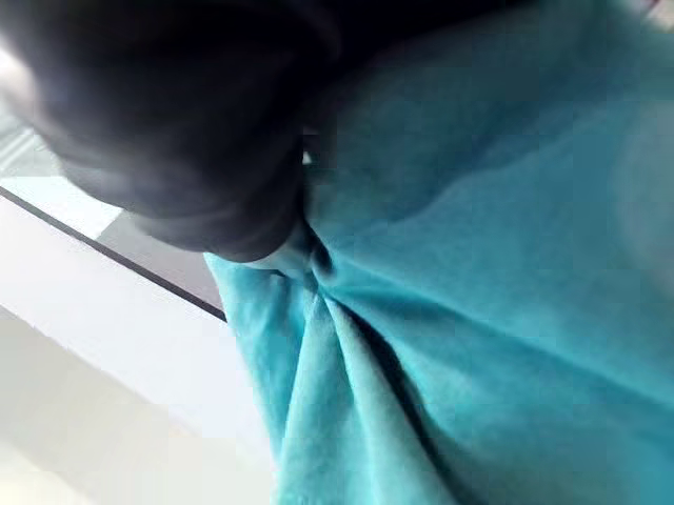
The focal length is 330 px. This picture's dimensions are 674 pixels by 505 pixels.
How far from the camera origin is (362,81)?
7.7 centimetres

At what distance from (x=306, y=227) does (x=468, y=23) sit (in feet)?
0.196

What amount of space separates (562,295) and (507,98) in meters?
0.048

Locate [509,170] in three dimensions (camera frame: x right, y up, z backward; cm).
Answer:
(4.7, 2.4, -8.3)

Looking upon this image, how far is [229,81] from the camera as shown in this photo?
5.4 centimetres

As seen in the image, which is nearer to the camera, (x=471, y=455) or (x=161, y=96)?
(x=161, y=96)

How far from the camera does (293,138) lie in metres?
0.075

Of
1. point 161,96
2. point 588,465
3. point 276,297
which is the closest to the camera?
point 161,96

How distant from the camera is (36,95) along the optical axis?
48 millimetres

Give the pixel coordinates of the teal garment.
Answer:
(474,316)

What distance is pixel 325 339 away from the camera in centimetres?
9.0

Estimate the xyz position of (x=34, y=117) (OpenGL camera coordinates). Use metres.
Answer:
(-0.046, 0.024, -0.053)

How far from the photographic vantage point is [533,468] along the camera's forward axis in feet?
0.244

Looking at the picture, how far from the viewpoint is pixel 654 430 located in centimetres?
7.2

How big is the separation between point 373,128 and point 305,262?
39 millimetres

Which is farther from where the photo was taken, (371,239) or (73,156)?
(371,239)

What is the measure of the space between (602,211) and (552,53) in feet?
0.135

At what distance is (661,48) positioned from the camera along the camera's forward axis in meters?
0.080
